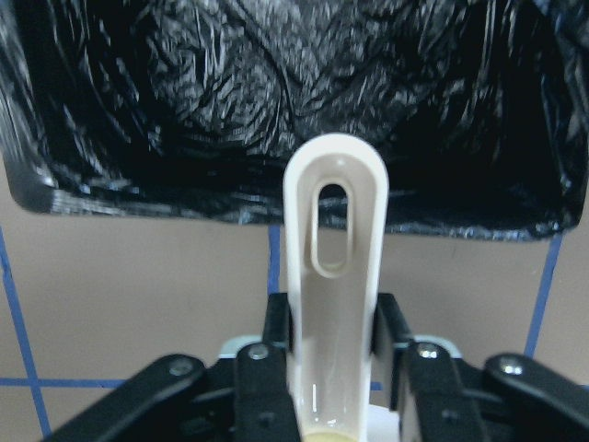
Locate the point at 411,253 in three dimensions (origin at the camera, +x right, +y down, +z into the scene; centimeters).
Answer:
(9.3, 2.8, 35.1)

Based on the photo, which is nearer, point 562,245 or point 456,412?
point 456,412

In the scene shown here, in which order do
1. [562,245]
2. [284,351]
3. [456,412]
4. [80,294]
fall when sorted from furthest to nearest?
[80,294] → [562,245] → [284,351] → [456,412]

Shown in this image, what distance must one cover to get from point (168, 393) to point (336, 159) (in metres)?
0.08

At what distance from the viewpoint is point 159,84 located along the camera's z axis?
1.039 feet

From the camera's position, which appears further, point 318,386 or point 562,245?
point 562,245

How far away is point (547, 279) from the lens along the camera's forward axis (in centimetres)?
36.0

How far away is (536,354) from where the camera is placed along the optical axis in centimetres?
38.5

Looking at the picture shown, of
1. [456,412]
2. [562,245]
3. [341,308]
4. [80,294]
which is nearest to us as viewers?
[456,412]

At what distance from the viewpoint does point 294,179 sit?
0.13 metres

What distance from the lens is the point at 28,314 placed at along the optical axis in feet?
1.26

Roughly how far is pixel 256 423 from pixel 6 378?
437mm

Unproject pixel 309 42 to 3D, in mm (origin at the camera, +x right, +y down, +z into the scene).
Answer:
(8, -128, 308)

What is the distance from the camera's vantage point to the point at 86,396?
40.8cm

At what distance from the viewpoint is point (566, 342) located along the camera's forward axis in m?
0.38

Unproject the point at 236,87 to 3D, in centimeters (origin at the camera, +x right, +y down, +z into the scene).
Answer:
(-4.7, -9.9, 31.8)

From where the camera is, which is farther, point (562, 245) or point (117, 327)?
point (117, 327)

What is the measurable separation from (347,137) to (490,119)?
8.79 inches

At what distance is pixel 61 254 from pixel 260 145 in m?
0.20

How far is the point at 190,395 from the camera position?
99 mm

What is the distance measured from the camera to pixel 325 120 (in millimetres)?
324

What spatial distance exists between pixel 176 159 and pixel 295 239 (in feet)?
0.70

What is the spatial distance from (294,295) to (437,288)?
24.7 centimetres
